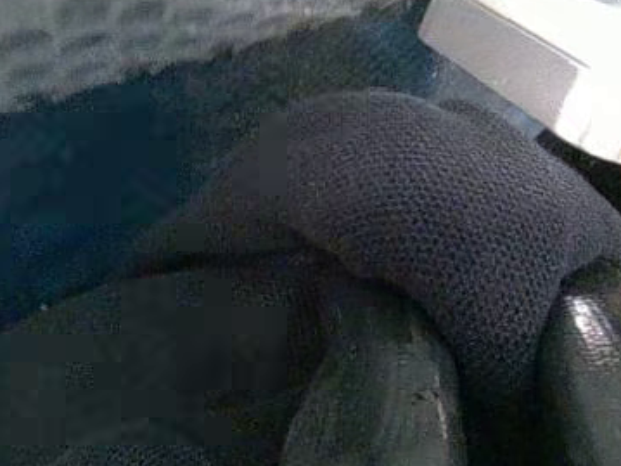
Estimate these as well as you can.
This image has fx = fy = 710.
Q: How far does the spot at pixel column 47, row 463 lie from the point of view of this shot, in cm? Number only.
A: 10.3
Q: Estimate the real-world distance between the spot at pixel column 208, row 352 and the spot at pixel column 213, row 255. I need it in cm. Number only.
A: 1.4
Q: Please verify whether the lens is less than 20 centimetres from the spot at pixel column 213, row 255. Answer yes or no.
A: yes
